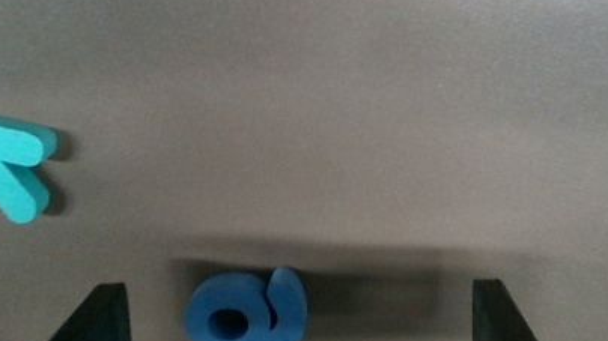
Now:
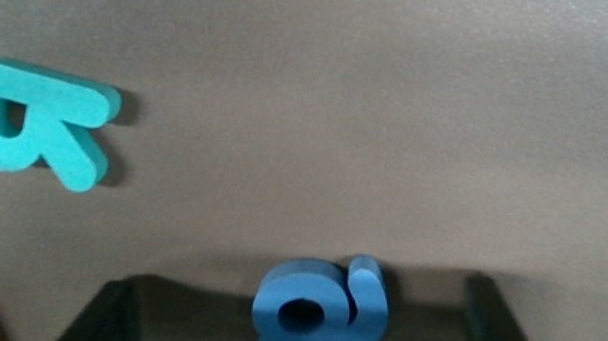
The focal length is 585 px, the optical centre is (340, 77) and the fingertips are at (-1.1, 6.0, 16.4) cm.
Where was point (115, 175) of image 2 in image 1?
[57, 204]
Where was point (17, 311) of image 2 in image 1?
out of view
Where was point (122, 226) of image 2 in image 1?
[66, 250]
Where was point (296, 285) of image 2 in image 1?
[221, 297]
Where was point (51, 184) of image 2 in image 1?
out of view
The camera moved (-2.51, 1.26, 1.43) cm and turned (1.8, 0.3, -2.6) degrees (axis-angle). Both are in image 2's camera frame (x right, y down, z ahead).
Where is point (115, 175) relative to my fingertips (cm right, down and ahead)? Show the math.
Same point in image 1: (57, 204)
Lens distortion: small
Without the rotation = (57, 204) rotated by (-1.8, -0.3, 2.6) degrees = (45, 211)
Parallax in x = 45 - 115 = -70 px
Pixels from centre = 45 - 340 = -295 px
Depth = (focal length · move right - pixels from centre · move ahead) / parallax = (585 · (-2.51) - (-295) · 1.43) / (-70) = (-1468.35 - (-421.85)) / (-70) = -1046.5 / (-70) = 14.9 cm
Right of the camera = (x - centre x) · depth / focal length = (115 - 340) · 14.9 / 585 = -5.7 cm
Down from the camera = (y - centre y) · depth / focal length = (175 - 77) · 14.9 / 585 = 2.5 cm
Offset = (right, down, depth) - fingertips = (-5.7, 2.5, 14.9) - (-1.1, 6.0, 16.4) = (-4.6, -3.5, -1.5) cm
If I closed now, would that point be between the fingertips? no
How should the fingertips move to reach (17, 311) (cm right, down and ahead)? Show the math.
Same point in image 1: out of view, so can't triangulate
Depth ≈ 15.1 cm
Right of the camera ≈ -8.5 cm
Down from the camera ≈ 6.1 cm
Offset = (right, down, depth) - fingertips = (-8.5, 6.1, 15.1) - (-1.1, 6.0, 16.4) = (-7.4, 0.1, -1.3) cm
If I closed now, would that point be between the fingertips? no
